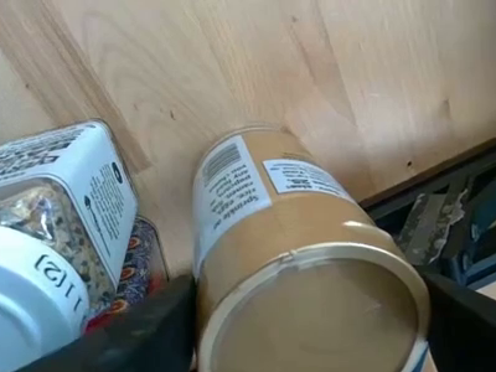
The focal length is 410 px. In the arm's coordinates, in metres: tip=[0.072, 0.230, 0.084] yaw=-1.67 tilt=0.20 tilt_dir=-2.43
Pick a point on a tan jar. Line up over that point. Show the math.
Tan jar: pixel (279, 236)
Where the gripper would land: (316, 294)
Error right in the picture ~ -0.011 m
Error up in the picture ~ 0.024 m
Picture right, in the arm's axes = (cos(yaw), sin(yaw)) = (cos(-1.67), sin(-1.67)) = (-0.099, -0.995)
Picture up, in the arm's axes = (-sin(yaw), cos(yaw)) = (0.995, -0.099)
Move = error right * picture right + error up * picture up = -0.011 * (-0.099, -0.995) + 0.024 * (0.995, -0.099) = (0.025, 0.009) m
Target = tip + move = (0.072, 0.230) + (0.025, 0.009) = (0.097, 0.239) m
Distance to move = sqrt(0.025**2 + 0.009**2) = 0.027 m
Already lined up (within 0.02 m)? 0.027 >= 0.02, so no
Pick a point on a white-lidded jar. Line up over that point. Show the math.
White-lidded jar: pixel (6, 273)
Where the gripper would land: (316, 294)
Error right in the picture ~ -0.067 m
Error up in the picture ~ 0.023 m
Picture right, in the arm's axes = (cos(yaw), sin(yaw)) = (cos(-1.67), sin(-1.67)) = (-0.099, -0.995)
Picture up, in the arm's axes = (-sin(yaw), cos(yaw)) = (0.995, -0.099)
Move = error right * picture right + error up * picture up = -0.067 * (-0.099, -0.995) + 0.023 * (0.995, -0.099) = (0.030, 0.064) m
Target = tip + move = (0.072, 0.230) + (0.030, 0.064) = (0.102, 0.294) m
Distance to move = sqrt(0.030**2 + 0.064**2) = 0.071 m
Already lined up (within 0.02 m)? 0.071 >= 0.02, so no
